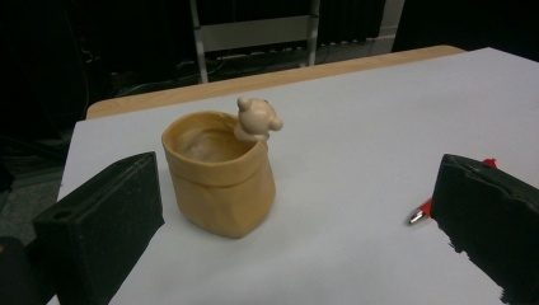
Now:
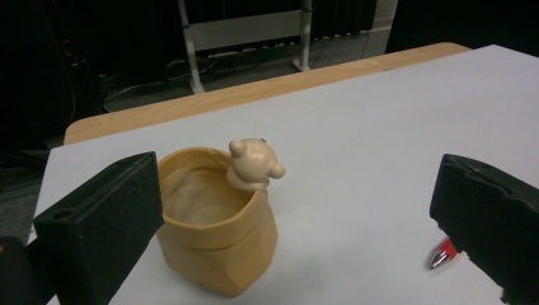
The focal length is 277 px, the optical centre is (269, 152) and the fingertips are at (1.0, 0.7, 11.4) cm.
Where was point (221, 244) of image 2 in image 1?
[228, 182]
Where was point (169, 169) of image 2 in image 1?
[184, 128]
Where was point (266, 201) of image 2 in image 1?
[266, 154]
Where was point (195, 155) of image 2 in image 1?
[206, 118]
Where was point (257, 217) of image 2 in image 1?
[258, 165]
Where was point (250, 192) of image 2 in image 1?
[253, 142]
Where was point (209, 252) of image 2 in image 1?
[217, 189]
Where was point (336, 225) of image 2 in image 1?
[329, 189]
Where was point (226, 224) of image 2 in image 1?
[232, 163]
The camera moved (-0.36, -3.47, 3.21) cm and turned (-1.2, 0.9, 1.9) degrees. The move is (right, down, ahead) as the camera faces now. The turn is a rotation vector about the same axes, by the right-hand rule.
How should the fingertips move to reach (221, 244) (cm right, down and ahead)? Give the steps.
Same point in image 1: (228, 182)
Lens distortion: small
Without the rotation = (228, 182) rotated by (1.2, -0.9, -1.9) degrees = (225, 178)
Shift in y = 178 - 244 = -66 px
Pixels from centre = 178 - 152 = 26 px
Depth = (focal length * move down - pixels from centre * move ahead) / shift = (277 * (-3.47) - 26 * 3.21) / (-66) = (-961.19 - 83.46) / (-66) = -1044.65 / (-66) = 15.8 cm
Right of the camera = (x - centre x) * depth / focal length = (221 - 269) * 15.8 / 277 = -2.7 cm
Down from the camera = (y - centre y) * depth / focal length = (244 - 152) * 15.8 / 277 = 5.2 cm
From the fingertips = (right, down, depth) - fingertips = (-2.7, 5.2, 15.8) - (1.0, 0.7, 11.4) = (-3.7, 4.5, 4.4) cm
Between the fingers? no
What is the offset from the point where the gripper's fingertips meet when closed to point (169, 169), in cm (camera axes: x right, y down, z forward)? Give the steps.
Same point in image 1: (184, 128)
Lens distortion: small
Without the rotation = (184, 128) rotated by (1.2, -0.9, -1.9) degrees = (178, 125)
Shift in y = 125 - 169 = -44 px
Pixels from centre = 125 - 152 = -27 px
Depth = (focal length * move down - pixels from centre * move ahead) / shift = (277 * (-3.47) - (-27) * 3.21) / (-44) = (-961.19 - (-86.67)) / (-44) = -874.52 / (-44) = 19.9 cm
Right of the camera = (x - centre x) * depth / focal length = (169 - 269) * 19.9 / 277 = -7.2 cm
Down from the camera = (y - centre y) * depth / focal length = (169 - 152) * 19.9 / 277 = 1.2 cm
From the fingertips = (right, down, depth) - fingertips = (-7.2, 1.2, 19.9) - (1.0, 0.7, 11.4) = (-8.2, 0.5, 8.5) cm
Between the fingers? no
